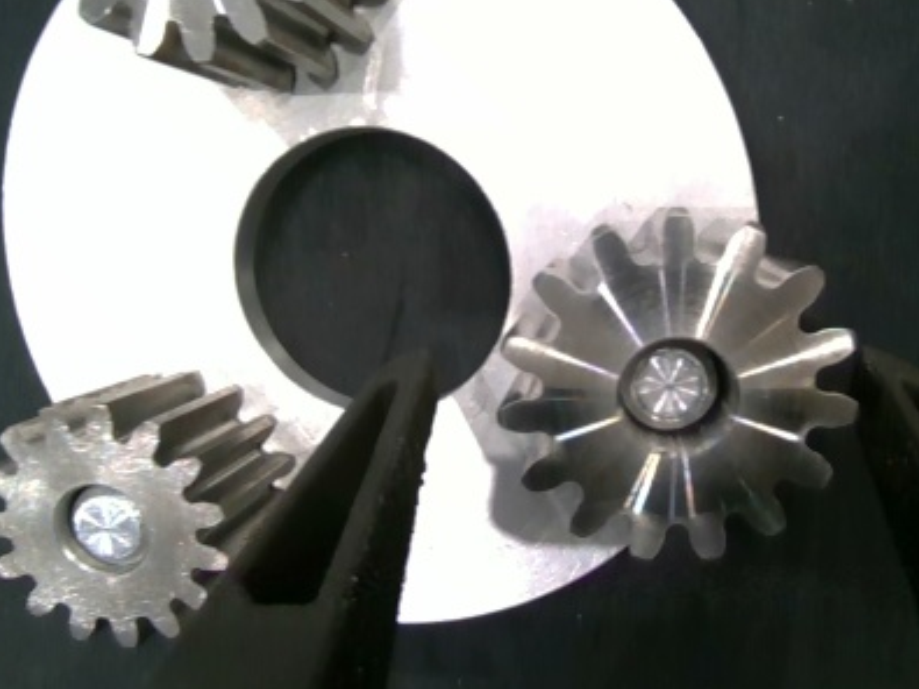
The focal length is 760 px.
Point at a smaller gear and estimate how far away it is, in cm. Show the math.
Pixel: (136, 476)
Edges: (38, 613), (198, 376)
Size in the image = √((198 − 38)² + (613 − 376)²) = 286 px
True size ≈ 4.6 cm
Depth = focal length × true size / size in the image = 760 × 4.6 / 286 = 12.2 cm
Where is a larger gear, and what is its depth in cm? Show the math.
Pixel: (668, 394)
Edges: (678, 210), (678, 522)
Size in the image = 522 − 210 = 312 px
True size ≈ 4.3 cm
Depth = focal length × true size / size in the image = 760 × 4.3 / 312 = 10.5 cm
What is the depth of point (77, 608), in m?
0.12
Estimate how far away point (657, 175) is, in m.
0.13
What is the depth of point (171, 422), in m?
0.12
